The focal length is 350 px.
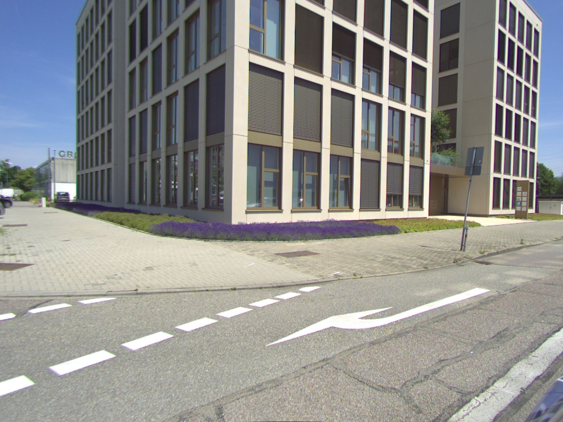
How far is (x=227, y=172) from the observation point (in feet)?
51.6

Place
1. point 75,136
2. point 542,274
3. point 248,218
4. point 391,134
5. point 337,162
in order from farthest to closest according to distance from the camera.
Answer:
point 75,136 > point 391,134 > point 337,162 > point 248,218 > point 542,274

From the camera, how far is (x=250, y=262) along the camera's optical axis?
8.75m

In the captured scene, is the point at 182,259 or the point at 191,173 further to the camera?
the point at 191,173

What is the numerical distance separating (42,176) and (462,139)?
7791 centimetres

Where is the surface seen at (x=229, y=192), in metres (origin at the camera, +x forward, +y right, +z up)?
(15.59, -2.32, 0.77)

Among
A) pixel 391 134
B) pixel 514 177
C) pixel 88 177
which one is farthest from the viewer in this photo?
pixel 88 177

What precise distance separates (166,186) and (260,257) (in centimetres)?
1445

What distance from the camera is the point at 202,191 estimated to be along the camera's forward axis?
1762 centimetres

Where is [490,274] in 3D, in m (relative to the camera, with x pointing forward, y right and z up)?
(8.12, 4.90, -1.43)

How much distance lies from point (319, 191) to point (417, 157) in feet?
33.2

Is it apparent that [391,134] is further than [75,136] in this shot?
No

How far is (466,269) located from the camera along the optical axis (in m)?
8.90

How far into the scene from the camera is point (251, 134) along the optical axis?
1597 cm

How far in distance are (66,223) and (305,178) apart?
481 inches

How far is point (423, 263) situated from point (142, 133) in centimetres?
2243

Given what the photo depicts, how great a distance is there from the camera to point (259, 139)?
16.2 metres

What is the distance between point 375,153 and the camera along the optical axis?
21.8 m

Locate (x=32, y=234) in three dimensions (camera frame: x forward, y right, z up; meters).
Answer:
(12.98, -9.13, -0.83)

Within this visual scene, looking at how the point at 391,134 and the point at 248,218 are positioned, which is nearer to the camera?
the point at 248,218

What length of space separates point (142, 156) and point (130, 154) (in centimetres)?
314

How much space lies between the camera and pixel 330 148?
19149mm

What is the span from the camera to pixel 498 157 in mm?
34390
